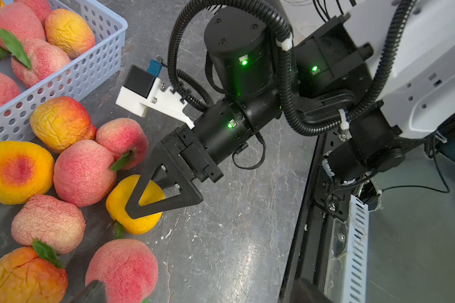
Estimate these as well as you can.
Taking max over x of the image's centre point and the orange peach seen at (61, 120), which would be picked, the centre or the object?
The centre.
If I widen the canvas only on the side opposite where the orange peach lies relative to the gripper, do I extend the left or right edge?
Right.
